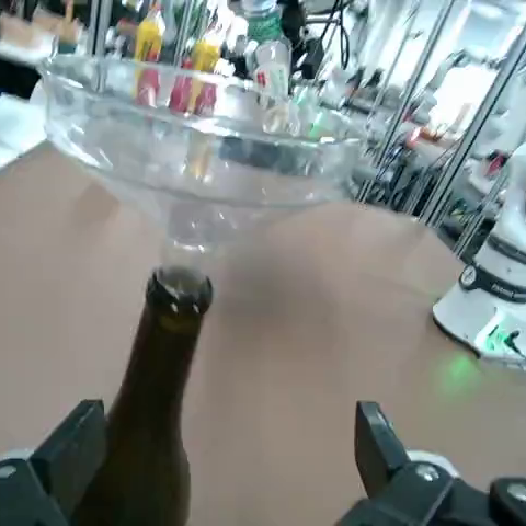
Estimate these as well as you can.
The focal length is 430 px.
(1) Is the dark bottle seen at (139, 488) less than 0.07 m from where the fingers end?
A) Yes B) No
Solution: B) No
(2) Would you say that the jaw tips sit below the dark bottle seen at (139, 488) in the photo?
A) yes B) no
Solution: B) no
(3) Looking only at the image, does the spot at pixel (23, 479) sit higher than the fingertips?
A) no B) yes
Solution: A) no
